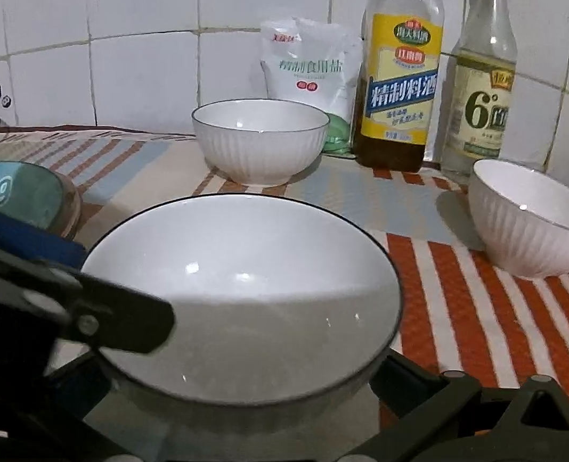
- At which pixel can you see a large bowl, and how far away, in mm?
- (x=245, y=287), 175 millimetres
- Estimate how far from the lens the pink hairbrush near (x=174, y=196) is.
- No pink hairbrush in view, so I can't say.
